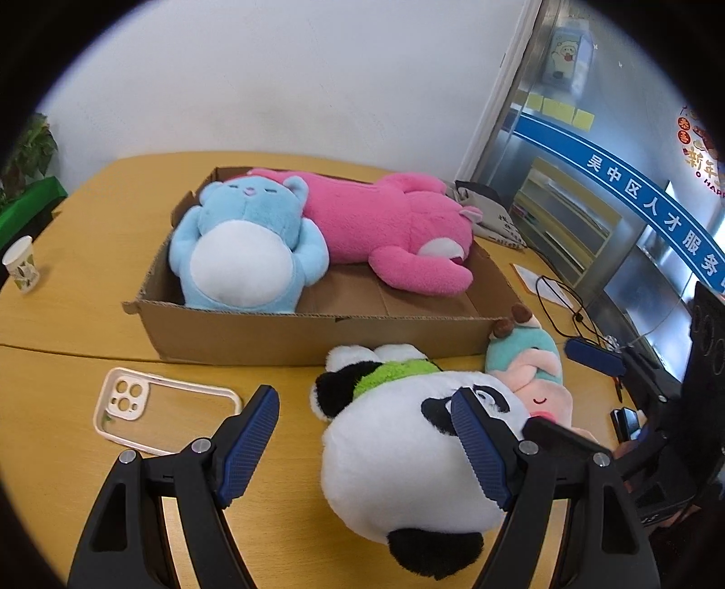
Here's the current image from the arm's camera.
Farther one, the teal hood at (539, 375) or the spot at (288, 527)? Answer: My answer is the teal hood at (539, 375).
What depth does the camera see the spot at (351, 198) at? Answer: I'd estimate 13.8 inches.
The blue plush at (244, 253) — depth? Answer: The camera is 8.2 inches from the blue plush at (244, 253).
Camera distance of the panda plush at (407, 457)? Answer: The depth is 4.6 inches.
What's the distance from my viewpoint to the shallow cardboard box at (317, 337)? Answer: Its depth is about 9.1 inches.
From the camera, how far is the pink plush at (389, 221)? Answer: Close to 14.2 inches.
